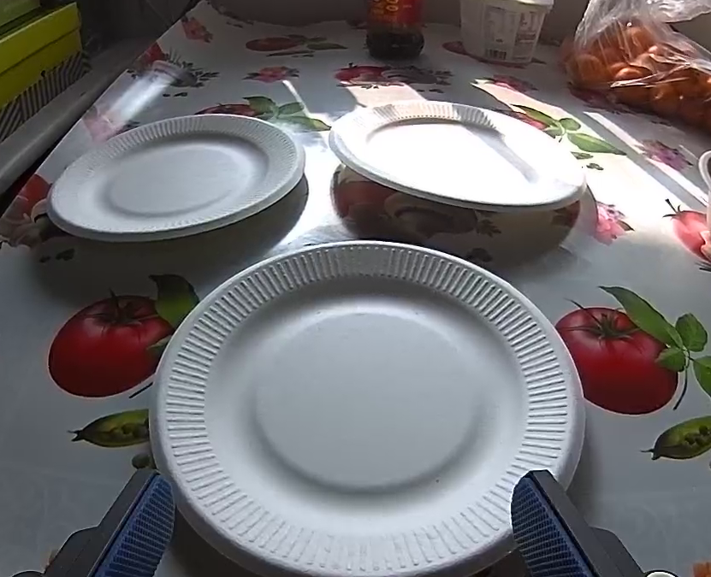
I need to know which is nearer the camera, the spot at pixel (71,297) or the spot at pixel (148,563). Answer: spot at pixel (148,563)
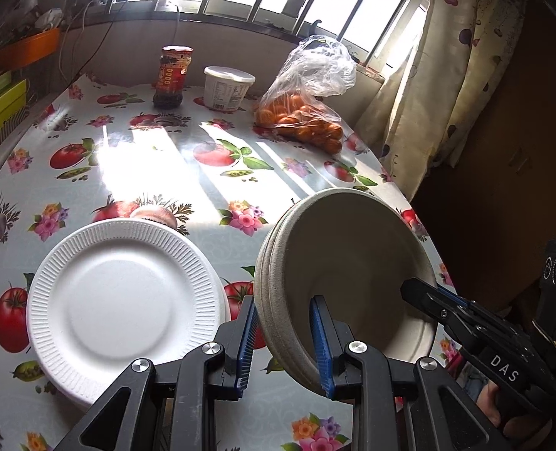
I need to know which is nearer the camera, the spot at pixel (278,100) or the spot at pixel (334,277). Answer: spot at pixel (334,277)
